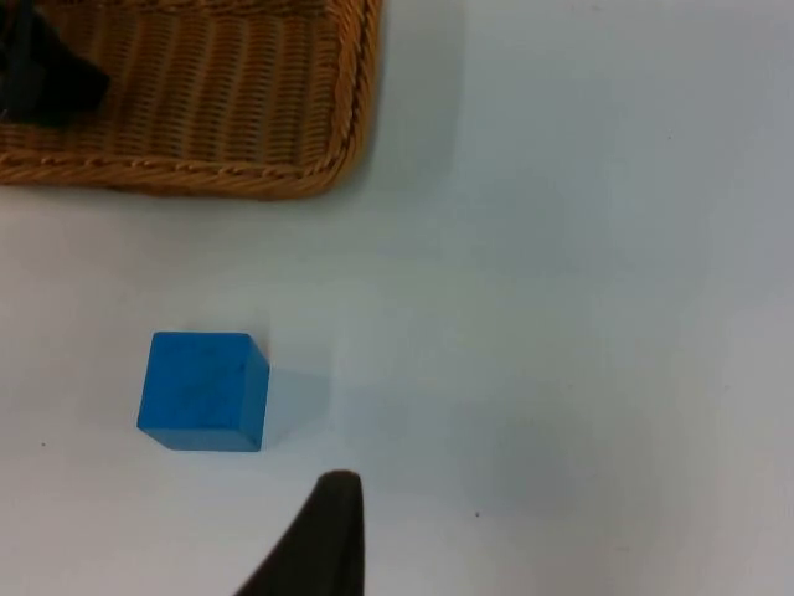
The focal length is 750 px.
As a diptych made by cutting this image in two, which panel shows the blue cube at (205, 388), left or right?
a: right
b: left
b
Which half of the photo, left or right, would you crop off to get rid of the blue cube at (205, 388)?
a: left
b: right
a
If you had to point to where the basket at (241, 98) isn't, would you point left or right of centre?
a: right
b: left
a
